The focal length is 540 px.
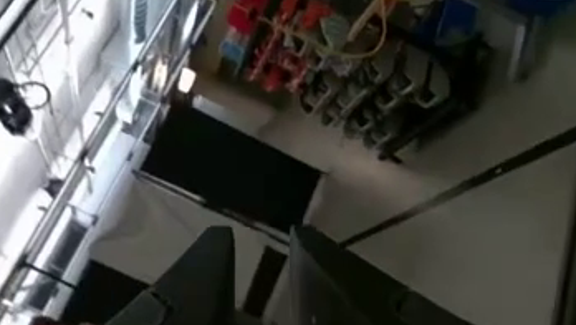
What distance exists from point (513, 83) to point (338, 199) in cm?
211.5

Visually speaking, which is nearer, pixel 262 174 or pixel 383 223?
pixel 383 223

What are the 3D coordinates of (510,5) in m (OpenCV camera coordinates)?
(1.061, -0.757, 2.739)

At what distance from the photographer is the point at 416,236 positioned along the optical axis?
287.2 centimetres

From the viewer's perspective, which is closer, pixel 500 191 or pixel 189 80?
pixel 500 191

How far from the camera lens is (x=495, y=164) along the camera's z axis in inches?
97.96

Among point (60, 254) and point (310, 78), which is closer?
point (310, 78)

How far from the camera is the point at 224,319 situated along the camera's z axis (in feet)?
0.26

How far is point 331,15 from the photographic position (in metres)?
2.85

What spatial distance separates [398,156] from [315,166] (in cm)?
153.4

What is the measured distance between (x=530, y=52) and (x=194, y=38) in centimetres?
328.8

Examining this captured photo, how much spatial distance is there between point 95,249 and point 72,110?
1.35 meters

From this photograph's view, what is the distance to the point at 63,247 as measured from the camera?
462.2cm

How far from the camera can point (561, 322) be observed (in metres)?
0.40

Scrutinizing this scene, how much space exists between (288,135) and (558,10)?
288.5 centimetres

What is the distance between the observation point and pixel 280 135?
5166 millimetres

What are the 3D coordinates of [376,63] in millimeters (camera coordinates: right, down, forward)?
(464, -531, 2972)

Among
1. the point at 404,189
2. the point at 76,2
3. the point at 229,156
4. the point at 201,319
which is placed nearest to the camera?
the point at 201,319

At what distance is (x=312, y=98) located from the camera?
349.2 centimetres

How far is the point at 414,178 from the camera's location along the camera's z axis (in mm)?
3285

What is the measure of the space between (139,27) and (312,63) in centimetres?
260.0

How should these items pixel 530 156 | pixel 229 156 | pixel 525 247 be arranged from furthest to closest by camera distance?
pixel 229 156 > pixel 530 156 > pixel 525 247

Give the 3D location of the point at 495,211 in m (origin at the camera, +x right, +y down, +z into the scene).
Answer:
(0.831, 0.198, 2.305)
